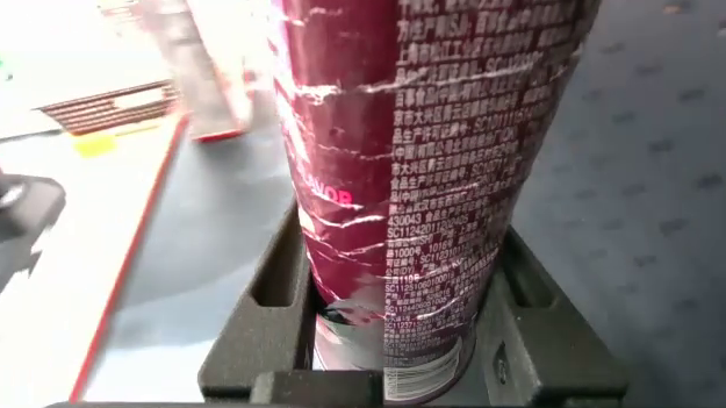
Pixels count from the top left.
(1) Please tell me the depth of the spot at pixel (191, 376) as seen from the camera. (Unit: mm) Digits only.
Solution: 214
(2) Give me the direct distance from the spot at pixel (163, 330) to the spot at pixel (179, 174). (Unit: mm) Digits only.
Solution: 161
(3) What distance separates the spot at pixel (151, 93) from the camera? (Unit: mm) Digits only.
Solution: 656
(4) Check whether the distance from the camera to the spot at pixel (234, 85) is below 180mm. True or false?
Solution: False
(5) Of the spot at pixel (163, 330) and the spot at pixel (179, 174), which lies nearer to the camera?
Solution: spot at pixel (163, 330)
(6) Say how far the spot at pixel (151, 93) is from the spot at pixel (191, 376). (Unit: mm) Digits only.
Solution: 593
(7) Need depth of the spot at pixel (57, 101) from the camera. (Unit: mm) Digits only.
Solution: 639
